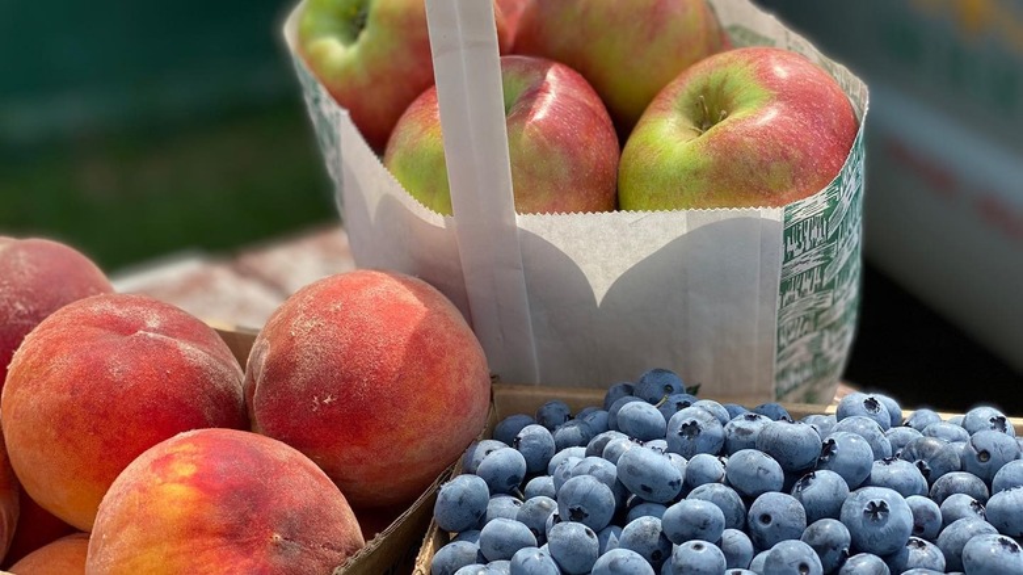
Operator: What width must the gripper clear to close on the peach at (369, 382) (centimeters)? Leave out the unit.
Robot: 7.0
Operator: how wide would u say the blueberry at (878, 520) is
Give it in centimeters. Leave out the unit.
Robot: 1.8
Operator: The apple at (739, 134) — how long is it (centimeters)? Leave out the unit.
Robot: 7.6
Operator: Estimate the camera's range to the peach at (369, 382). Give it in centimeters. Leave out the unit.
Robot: 47.3
